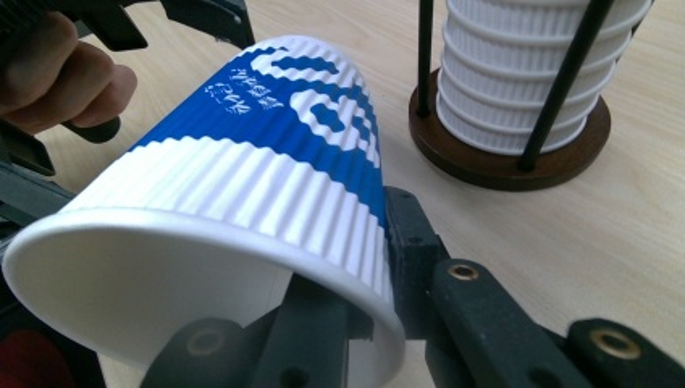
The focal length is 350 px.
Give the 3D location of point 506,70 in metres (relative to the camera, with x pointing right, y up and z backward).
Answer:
(0.068, 0.051, -0.145)

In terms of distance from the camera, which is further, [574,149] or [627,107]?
[627,107]

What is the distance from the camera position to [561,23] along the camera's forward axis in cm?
12.5

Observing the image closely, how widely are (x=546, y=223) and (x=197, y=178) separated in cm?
16.6

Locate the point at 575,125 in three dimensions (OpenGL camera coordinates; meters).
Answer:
(0.115, 0.033, -0.171)

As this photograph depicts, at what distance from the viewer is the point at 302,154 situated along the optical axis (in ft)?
0.212

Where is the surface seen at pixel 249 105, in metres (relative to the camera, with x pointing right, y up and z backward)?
(-0.019, 0.018, -0.071)

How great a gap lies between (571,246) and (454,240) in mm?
51

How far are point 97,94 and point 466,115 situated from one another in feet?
0.605

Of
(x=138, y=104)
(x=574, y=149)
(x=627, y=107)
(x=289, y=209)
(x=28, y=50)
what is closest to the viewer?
(x=289, y=209)

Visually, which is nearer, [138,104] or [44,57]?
[44,57]

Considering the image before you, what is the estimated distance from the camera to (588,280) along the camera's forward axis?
148 mm

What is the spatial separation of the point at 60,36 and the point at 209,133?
13.3 centimetres

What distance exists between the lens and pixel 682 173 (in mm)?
173

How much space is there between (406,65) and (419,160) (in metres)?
0.096

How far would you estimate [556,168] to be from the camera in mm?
172

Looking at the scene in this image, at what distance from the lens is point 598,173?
7.07 inches

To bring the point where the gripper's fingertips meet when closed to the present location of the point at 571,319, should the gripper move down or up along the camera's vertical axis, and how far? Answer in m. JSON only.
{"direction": "down", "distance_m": 0.044}

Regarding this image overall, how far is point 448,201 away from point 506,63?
70 millimetres

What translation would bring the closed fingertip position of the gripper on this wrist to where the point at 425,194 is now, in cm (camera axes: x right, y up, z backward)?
(3.6, 0.6, -7.4)

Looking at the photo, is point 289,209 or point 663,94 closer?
point 289,209

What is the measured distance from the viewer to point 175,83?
0.289 metres

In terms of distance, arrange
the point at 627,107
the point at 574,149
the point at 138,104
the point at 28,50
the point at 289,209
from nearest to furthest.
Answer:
the point at 289,209 < the point at 28,50 < the point at 574,149 < the point at 627,107 < the point at 138,104

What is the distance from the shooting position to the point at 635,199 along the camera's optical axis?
0.168 metres

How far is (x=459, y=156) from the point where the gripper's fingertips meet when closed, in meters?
0.094

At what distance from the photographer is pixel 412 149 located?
207 millimetres

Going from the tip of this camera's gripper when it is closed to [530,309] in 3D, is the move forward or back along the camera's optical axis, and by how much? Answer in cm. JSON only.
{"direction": "forward", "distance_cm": 3.2}
